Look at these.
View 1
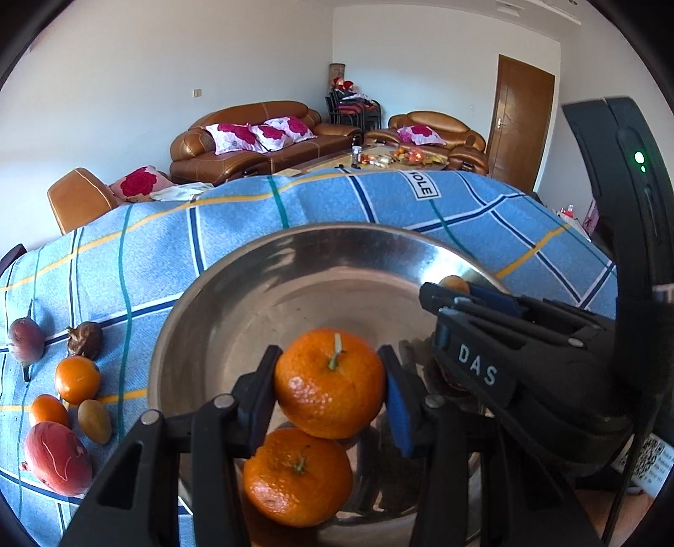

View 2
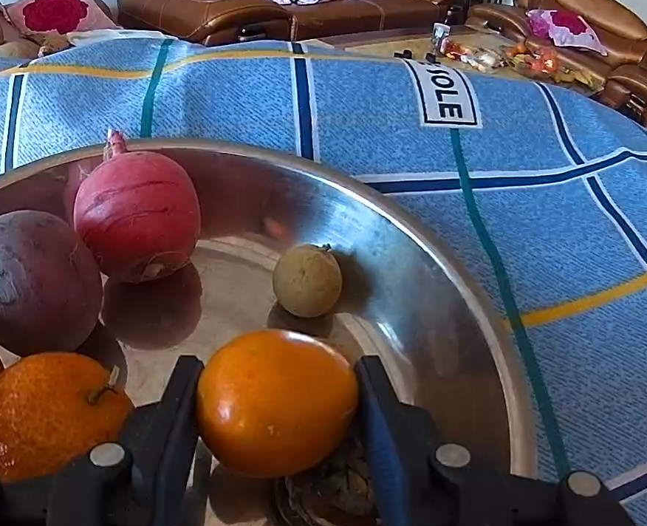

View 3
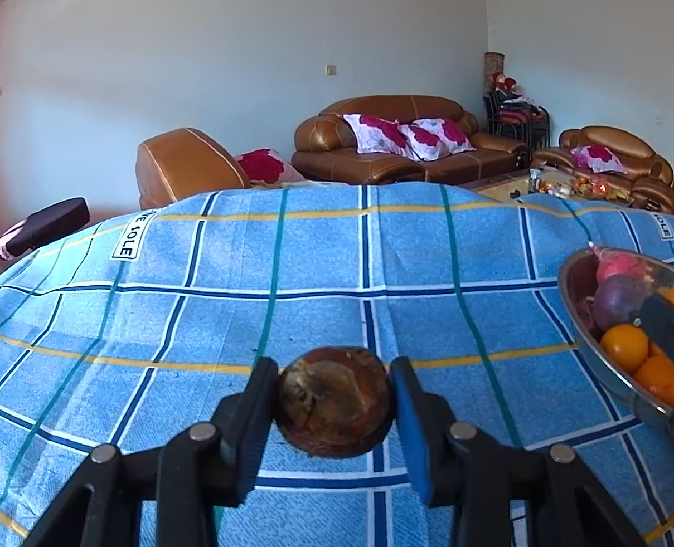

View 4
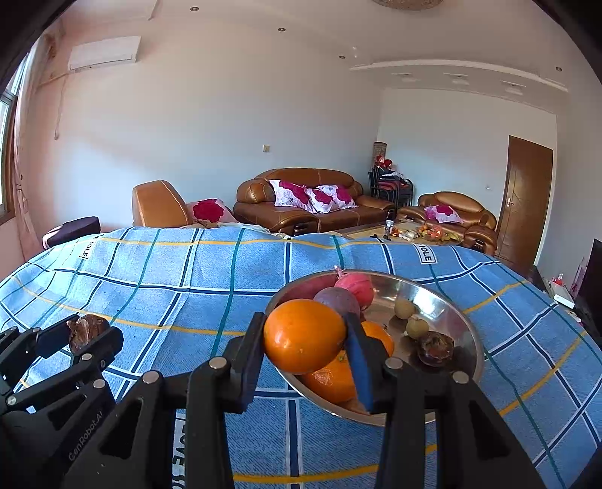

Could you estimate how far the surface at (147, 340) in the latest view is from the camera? Around 20 cm.
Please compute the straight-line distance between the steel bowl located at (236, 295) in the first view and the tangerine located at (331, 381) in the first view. About 11 cm apart.
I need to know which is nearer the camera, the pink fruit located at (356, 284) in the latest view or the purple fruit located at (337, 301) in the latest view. the purple fruit
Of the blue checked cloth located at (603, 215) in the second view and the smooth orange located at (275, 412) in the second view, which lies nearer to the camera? The smooth orange is the nearer one.
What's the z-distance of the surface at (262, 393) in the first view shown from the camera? 8 cm, roughly.
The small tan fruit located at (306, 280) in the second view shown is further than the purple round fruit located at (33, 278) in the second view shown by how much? That's about 5 cm.
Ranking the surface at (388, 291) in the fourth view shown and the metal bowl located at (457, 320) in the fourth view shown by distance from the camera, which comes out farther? The farther one is the surface at (388, 291) in the fourth view shown.
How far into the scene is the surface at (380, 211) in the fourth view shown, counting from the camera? It's about 307 cm away.
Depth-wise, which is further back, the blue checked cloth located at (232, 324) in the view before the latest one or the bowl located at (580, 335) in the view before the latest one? The blue checked cloth is further away.
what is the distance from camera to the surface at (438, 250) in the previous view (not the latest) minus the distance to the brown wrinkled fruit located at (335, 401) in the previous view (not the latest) The surface at (438, 250) in the previous view (not the latest) is farther by 19 cm.
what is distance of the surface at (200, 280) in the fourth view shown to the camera About 31 cm.
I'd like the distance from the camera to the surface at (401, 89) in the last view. 333 cm.
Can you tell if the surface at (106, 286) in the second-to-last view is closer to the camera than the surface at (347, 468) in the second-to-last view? No
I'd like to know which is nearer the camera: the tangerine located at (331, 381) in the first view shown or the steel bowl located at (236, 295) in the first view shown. Pretty sure it's the tangerine.
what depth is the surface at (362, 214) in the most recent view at Depth: 279 cm.
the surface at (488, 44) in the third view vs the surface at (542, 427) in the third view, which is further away The surface at (488, 44) in the third view is further away.
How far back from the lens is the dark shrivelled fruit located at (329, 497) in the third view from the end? The camera is 11 cm from the dark shrivelled fruit located at (329, 497) in the third view from the end.
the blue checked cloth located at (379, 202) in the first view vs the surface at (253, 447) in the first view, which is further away I think the blue checked cloth located at (379, 202) in the first view.
